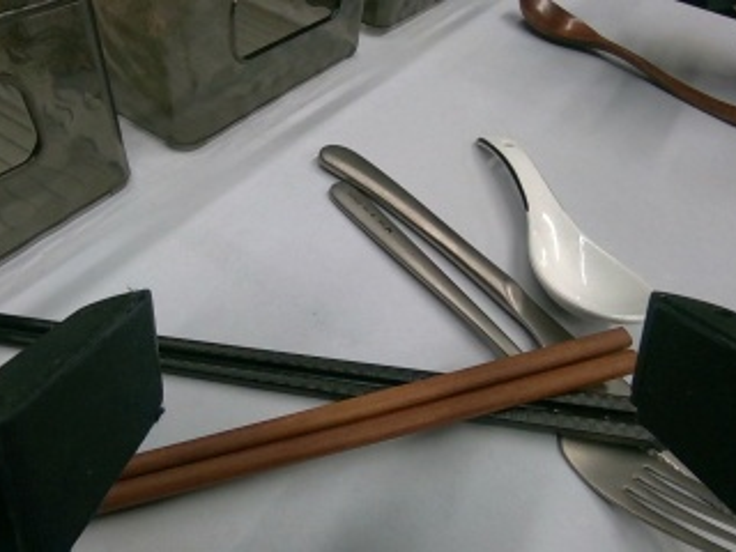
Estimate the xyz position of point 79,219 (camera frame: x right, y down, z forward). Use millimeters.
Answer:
(-112, -22, 188)

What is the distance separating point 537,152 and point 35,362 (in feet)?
0.856

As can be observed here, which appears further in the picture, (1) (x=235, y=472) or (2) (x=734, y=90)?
(2) (x=734, y=90)

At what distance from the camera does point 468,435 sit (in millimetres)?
157

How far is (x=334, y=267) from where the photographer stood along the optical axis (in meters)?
0.193

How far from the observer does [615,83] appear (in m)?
0.346

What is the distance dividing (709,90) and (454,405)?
0.349 m

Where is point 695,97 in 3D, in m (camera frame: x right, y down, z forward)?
(0.219, -0.119, 0.338)

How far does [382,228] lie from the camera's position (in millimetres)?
206

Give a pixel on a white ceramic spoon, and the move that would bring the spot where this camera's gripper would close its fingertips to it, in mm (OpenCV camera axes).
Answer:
(573,261), offset (76, -12, 89)

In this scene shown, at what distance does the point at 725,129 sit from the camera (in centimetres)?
32.6

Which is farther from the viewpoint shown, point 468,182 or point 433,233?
point 468,182

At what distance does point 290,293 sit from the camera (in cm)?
18.2

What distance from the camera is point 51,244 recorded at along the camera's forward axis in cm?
17.8

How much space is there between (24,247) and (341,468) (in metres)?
0.138

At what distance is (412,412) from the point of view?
14.7 cm

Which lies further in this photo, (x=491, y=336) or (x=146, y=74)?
(x=146, y=74)

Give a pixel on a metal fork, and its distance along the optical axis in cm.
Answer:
[658,484], 15.3 cm

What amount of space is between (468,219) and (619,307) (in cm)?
7.4
